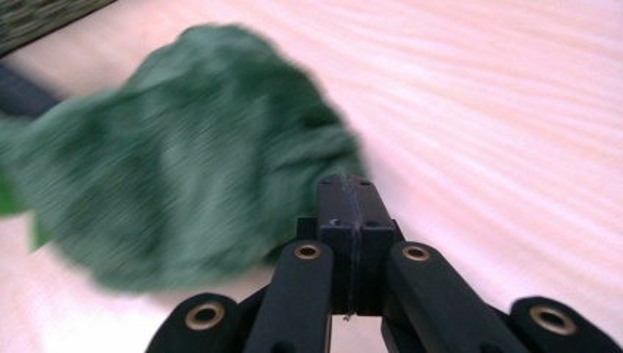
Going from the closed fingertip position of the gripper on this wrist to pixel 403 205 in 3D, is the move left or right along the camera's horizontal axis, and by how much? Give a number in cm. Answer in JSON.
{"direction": "right", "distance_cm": 4.0}

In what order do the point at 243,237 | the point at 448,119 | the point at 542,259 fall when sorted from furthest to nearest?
the point at 448,119 → the point at 542,259 → the point at 243,237

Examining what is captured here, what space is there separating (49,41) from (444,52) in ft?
1.17

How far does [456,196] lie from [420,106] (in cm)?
6.7

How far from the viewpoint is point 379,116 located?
0.20 meters

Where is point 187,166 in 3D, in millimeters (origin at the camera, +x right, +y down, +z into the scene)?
(-39, -3, 102)

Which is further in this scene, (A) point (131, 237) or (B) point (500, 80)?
(B) point (500, 80)

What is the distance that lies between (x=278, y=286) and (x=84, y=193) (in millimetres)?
77

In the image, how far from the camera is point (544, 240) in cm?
15.1

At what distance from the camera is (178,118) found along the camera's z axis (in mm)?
105

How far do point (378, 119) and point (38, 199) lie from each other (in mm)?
171

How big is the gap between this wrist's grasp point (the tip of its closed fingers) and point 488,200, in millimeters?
99

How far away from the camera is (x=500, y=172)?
0.569ft

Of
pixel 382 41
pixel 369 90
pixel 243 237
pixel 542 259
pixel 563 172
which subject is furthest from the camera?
pixel 382 41

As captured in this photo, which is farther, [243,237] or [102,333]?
[102,333]

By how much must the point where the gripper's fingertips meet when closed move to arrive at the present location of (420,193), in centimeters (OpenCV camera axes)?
(5.0, 0.3, 6.0)

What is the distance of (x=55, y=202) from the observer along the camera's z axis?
9.8cm

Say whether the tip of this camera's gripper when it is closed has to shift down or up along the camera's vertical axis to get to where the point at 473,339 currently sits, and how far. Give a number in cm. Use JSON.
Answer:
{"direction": "down", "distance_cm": 1.7}

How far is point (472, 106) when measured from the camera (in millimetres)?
201

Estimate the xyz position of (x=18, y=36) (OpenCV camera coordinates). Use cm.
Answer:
(-26.8, -12.9, 29.2)

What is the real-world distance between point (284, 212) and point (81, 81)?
0.26m

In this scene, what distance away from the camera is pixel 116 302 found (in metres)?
0.16

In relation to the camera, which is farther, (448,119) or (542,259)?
(448,119)

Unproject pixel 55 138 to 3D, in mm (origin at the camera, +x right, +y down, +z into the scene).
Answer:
(-88, -13, 109)

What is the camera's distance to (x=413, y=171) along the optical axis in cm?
18.0

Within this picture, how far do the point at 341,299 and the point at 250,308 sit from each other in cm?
2.4

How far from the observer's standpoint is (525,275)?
0.472 feet
